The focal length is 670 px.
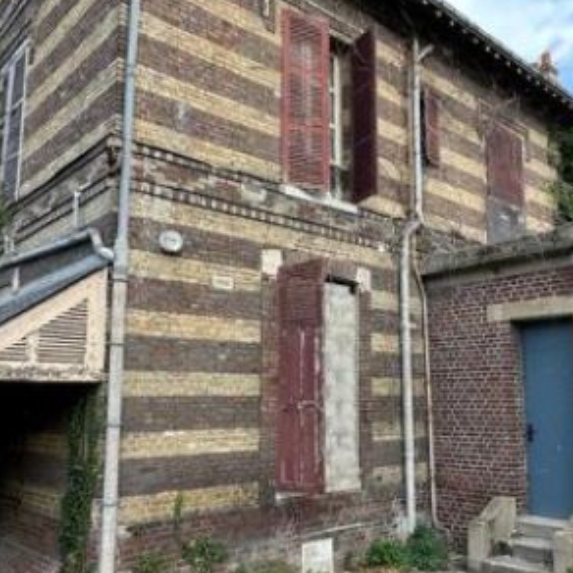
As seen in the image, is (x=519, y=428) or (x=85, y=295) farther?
(x=519, y=428)

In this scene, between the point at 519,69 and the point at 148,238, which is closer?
the point at 148,238

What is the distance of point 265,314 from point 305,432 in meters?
1.44

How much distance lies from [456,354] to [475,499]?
2.02 metres

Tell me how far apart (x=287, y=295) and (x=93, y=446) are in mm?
2681

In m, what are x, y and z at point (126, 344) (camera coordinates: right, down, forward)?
(-1.55, 0.58, 6.83)

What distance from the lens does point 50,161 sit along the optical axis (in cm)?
866

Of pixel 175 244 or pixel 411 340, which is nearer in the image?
pixel 175 244

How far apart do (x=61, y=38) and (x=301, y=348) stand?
192 inches

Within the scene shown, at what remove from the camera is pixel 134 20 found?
7.31 m

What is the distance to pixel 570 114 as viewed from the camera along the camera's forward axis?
12620mm

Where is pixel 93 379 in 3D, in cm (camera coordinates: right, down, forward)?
(-181, 90, 660)

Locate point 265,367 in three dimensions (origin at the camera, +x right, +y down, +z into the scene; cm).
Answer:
(-21, 94, 774)

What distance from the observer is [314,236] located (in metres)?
8.55

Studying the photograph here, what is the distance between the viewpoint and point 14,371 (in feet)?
20.7

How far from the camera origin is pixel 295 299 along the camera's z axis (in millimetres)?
7837

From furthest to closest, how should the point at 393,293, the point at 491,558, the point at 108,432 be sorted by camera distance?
the point at 393,293 → the point at 491,558 → the point at 108,432

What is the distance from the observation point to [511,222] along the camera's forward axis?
448 inches

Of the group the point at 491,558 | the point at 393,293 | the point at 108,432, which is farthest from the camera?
the point at 393,293

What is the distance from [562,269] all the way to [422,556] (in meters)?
4.11

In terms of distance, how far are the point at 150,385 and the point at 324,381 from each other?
7.25ft

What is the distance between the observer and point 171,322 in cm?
714

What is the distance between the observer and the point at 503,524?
8235 mm
